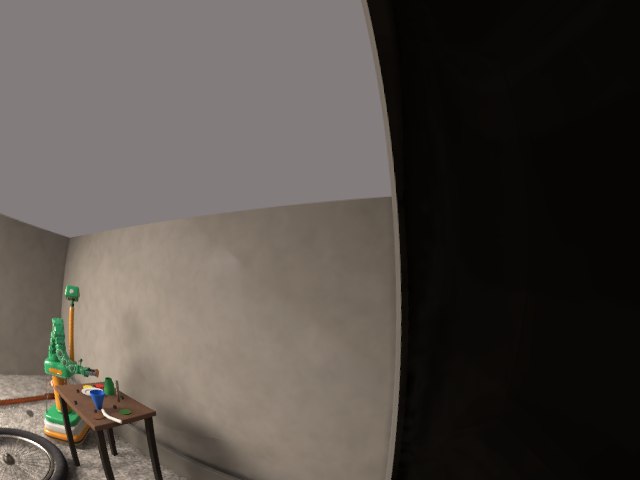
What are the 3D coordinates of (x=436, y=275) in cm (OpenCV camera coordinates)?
(22.4, 6.8, 47.3)

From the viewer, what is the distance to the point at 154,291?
216.8cm

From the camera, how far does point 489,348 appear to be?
0.569 ft

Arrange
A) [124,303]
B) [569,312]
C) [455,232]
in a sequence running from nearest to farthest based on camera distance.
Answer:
1. [569,312]
2. [455,232]
3. [124,303]

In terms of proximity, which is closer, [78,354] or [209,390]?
[209,390]

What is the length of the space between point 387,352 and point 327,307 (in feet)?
1.594

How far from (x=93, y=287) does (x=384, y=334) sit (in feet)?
11.576

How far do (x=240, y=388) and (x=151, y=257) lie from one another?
5.074ft

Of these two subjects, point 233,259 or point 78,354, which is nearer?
point 233,259

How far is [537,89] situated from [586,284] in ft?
0.296

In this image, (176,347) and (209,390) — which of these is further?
(176,347)

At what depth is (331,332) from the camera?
5.380 feet

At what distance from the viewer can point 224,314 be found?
1.890 metres

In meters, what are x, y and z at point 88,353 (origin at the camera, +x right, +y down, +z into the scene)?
(-3.105, 1.522, 2.360)

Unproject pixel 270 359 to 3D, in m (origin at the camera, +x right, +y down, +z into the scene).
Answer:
(-0.346, 0.835, 1.705)

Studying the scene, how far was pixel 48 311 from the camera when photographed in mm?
2564

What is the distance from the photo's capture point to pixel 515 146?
120 mm

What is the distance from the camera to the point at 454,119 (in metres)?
0.243

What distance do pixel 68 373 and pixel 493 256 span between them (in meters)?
2.990

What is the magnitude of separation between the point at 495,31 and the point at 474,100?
0.076 m

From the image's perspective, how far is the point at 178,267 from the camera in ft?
7.009

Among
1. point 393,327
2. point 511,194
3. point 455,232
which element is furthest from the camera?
point 393,327

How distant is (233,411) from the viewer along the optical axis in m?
1.675
